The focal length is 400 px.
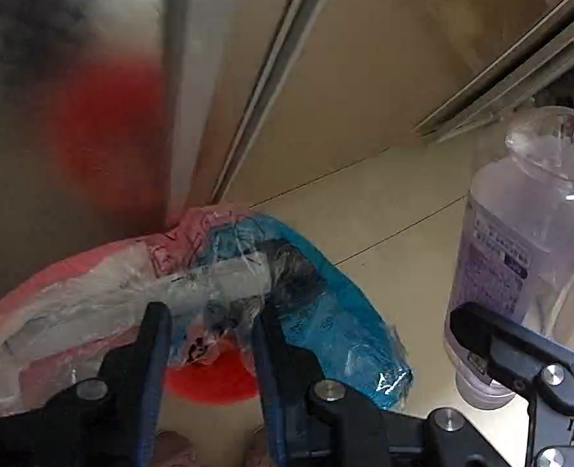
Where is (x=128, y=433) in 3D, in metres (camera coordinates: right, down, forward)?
(-0.028, 0.039, 0.065)

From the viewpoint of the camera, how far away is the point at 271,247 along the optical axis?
5.36 inches

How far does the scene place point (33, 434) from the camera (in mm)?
59

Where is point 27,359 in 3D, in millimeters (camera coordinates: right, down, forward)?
(-81, 43, 104)

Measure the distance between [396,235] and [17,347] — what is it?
2.487 ft

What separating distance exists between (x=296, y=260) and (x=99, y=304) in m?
0.067

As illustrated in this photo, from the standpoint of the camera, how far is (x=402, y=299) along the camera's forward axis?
2.531 ft

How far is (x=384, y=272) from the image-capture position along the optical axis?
76.9 cm

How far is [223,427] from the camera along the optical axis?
0.635 metres

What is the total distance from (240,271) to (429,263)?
2.467ft

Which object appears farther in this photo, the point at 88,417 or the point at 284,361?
the point at 284,361

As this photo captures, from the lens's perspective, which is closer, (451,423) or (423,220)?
(451,423)

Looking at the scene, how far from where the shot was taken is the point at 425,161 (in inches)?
34.00

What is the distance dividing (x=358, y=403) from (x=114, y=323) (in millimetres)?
81

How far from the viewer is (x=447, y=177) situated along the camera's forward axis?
875mm

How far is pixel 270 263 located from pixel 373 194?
695mm

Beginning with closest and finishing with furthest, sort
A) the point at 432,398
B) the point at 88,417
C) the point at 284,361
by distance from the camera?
the point at 88,417, the point at 284,361, the point at 432,398

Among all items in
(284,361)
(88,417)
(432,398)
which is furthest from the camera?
(432,398)

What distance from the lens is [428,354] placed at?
763 mm

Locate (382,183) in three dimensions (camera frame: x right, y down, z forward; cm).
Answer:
(20.1, -10.0, 81.1)

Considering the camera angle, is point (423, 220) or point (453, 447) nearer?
point (453, 447)

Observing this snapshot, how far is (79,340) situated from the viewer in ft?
0.366
